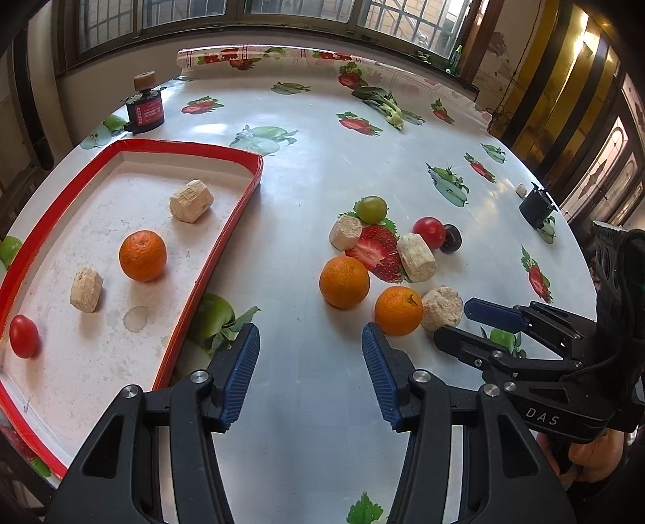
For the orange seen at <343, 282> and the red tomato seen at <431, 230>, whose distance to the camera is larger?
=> The red tomato
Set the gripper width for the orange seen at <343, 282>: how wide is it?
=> 3.3 cm
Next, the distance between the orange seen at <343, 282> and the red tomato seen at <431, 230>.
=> 10.8 cm
